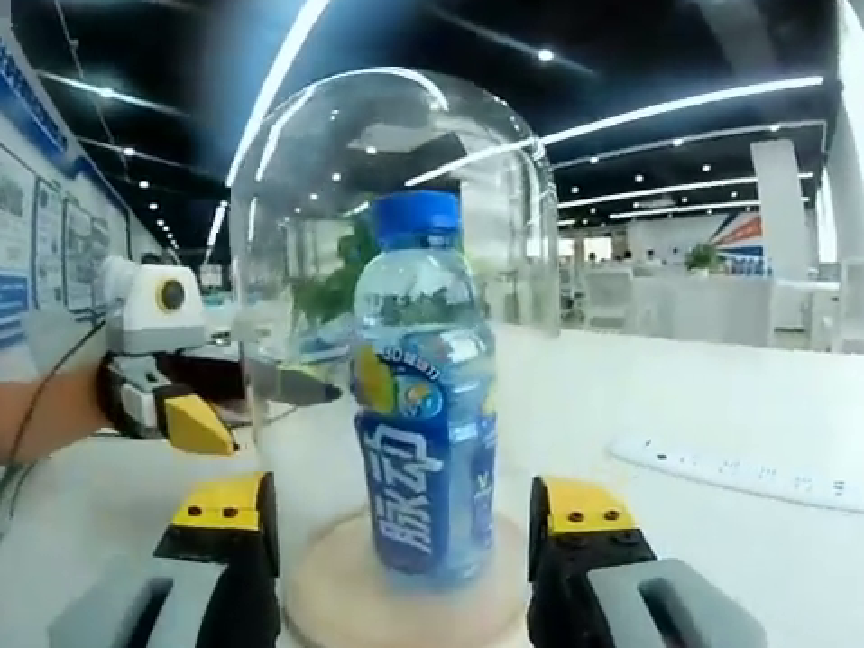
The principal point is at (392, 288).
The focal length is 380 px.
Identify the bottle and give its position relative to the camera as x, y, z in inches, using the axes x forward, y right, z down.
=> 6.0, 0.3, 0.7
Relative to the camera, what is the 3D location of the power strip? Give three values in inches along the axes x forward, y right, z down.
=> 12.5, 9.6, 6.4
